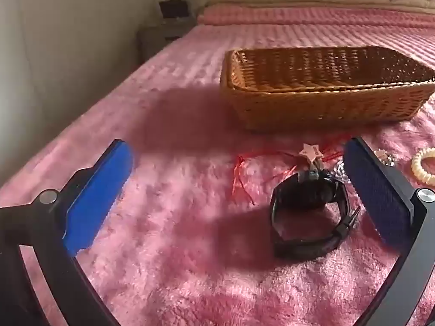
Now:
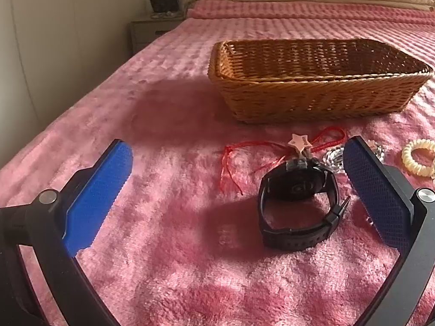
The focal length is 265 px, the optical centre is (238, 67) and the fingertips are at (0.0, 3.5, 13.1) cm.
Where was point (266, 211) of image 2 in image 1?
[277, 222]
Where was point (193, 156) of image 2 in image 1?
[205, 166]
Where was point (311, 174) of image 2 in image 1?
[322, 185]
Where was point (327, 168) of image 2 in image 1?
[338, 179]
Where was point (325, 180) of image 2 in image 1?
[336, 190]
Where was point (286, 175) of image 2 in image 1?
[297, 186]
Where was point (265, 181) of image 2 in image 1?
[277, 191]
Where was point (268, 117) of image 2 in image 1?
[279, 126]
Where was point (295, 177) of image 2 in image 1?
[306, 188]
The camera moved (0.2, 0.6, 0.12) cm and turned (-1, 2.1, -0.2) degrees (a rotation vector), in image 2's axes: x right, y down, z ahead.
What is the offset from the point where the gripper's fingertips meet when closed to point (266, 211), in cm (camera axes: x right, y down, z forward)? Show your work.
Match in image 1: (277, 222)
Lens distortion: too large to triangulate
Depth by eye ≈ 18.0 cm
Right of the camera ≈ 2.1 cm
Down from the camera ≈ 11.1 cm
From the fingertips = (right, down, depth) - fingertips = (2.1, 11.1, 18.0) - (0.0, 3.5, 13.1) = (2.1, 7.6, 4.9) cm
Would the fingertips close on that exact spot? no
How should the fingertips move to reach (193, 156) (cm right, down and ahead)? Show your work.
Match in image 1: (205, 166)
Lens distortion: small
Without the rotation = (205, 166) rotated by (1, -2.1, 0.2) degrees = (195, 161)
Disparity in y = 161 - 156 = 5 px, too small to triangulate
Depth by eye ≈ 24.5 cm
Right of the camera ≈ -4.4 cm
Down from the camera ≈ 8.7 cm
From the fingertips = (right, down, depth) - fingertips = (-4.4, 8.7, 24.5) - (0.0, 3.5, 13.1) = (-4.4, 5.2, 11.4) cm
Would the fingertips close on that exact spot? no
